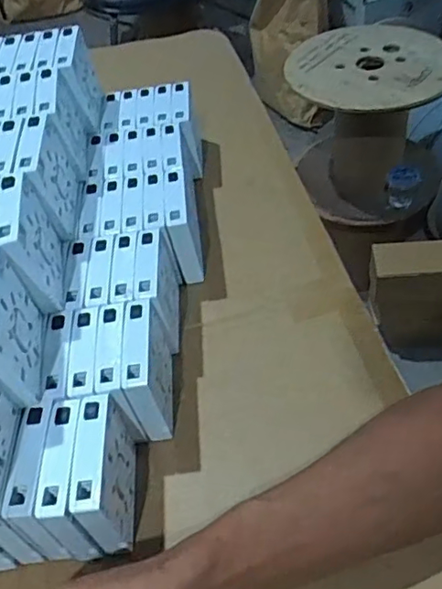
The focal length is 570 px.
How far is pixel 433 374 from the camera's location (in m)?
1.29

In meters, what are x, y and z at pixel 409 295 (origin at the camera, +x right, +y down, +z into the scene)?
(0.398, 0.003, 1.195)

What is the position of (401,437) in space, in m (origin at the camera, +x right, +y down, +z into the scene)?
(0.121, 0.096, 0.382)

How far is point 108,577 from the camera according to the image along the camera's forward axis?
0.34 metres

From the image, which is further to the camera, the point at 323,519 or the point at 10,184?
the point at 10,184

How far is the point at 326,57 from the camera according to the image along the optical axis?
1192 millimetres

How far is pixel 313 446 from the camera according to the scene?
479 mm

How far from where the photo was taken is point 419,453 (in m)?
0.37

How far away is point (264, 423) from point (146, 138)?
1.113ft

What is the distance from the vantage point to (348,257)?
1368mm

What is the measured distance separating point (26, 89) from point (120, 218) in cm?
15.9

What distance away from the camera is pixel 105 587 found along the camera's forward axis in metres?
0.34

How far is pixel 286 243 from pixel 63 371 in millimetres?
281

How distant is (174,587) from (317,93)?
3.060 feet

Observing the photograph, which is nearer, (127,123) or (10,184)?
(10,184)

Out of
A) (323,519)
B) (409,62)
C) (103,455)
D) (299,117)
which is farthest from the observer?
(299,117)

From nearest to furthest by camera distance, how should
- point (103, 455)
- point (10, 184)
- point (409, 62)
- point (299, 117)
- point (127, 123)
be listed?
point (103, 455) < point (10, 184) < point (127, 123) < point (409, 62) < point (299, 117)

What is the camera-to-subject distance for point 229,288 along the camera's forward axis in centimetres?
58.4

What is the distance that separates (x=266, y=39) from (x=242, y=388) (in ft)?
5.48

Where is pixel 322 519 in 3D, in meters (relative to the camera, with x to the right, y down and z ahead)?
(0.064, 0.141, 0.363)

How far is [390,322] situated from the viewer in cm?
123.8

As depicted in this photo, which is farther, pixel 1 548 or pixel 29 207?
pixel 29 207

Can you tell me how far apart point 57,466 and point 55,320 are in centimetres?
13.1
